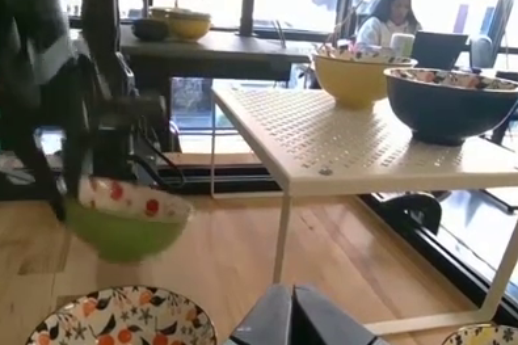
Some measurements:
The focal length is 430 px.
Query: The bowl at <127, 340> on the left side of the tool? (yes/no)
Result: yes
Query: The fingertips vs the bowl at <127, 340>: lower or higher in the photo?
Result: In the photo, the fingertips appear higher than the bowl at <127, 340>.
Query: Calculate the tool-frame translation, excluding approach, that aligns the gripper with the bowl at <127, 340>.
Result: It's 107 mm to the left and 140 mm down in the gripper's frame.
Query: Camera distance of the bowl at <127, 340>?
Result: The bowl at <127, 340> sits about 325 mm away.
